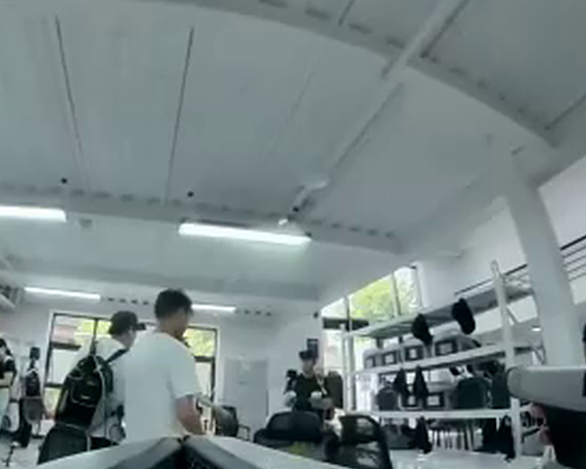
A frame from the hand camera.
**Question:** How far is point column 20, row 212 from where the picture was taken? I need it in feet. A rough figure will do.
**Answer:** It's roughly 7 ft from the lens.

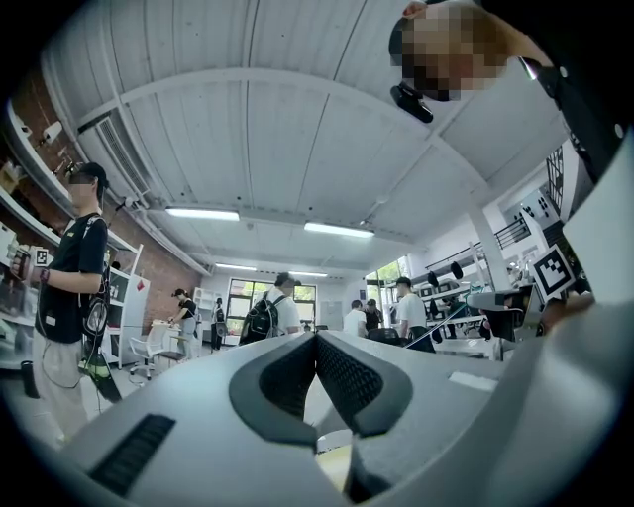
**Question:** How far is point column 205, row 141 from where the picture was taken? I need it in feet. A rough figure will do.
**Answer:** It's roughly 4 ft from the lens.

